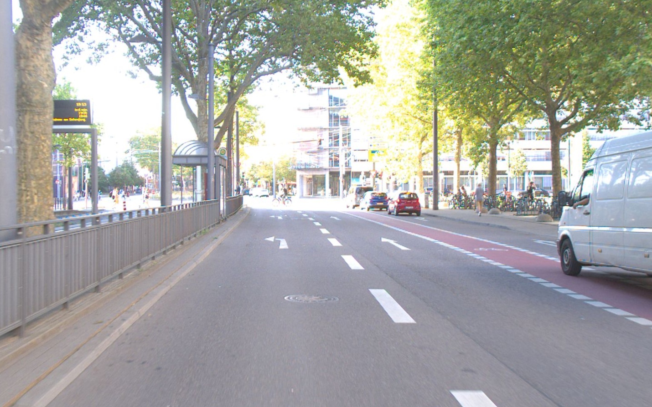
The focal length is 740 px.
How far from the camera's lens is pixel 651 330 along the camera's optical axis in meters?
8.83

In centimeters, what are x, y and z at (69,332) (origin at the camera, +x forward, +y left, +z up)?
(724, 254, -122)

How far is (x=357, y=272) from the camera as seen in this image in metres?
13.9

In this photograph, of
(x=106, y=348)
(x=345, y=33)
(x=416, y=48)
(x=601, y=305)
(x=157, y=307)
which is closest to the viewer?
(x=106, y=348)

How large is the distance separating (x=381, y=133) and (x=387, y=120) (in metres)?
9.48

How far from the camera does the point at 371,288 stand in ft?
38.4

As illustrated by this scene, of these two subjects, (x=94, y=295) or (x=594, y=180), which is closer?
(x=94, y=295)

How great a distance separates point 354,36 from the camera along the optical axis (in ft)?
137

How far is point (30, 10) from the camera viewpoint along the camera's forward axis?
11.9 m

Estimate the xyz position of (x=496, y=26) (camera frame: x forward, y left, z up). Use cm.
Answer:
(2840, -654, 650)

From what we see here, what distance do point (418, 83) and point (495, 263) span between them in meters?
32.8

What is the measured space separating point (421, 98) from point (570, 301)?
41.4 m

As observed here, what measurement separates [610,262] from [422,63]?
39.7 metres

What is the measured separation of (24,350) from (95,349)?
662 millimetres

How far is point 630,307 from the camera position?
10.5 metres

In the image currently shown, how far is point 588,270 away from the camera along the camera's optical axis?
1387 cm

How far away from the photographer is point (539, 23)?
86.8 ft

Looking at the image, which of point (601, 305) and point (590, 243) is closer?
point (601, 305)

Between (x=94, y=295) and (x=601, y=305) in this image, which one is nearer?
(x=94, y=295)

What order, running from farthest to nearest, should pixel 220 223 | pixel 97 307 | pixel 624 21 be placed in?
pixel 220 223
pixel 624 21
pixel 97 307

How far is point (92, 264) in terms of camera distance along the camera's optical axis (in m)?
8.98

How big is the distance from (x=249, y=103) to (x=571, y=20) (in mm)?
32239

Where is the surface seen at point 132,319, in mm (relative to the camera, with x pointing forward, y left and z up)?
(8149, 2155, -1236)
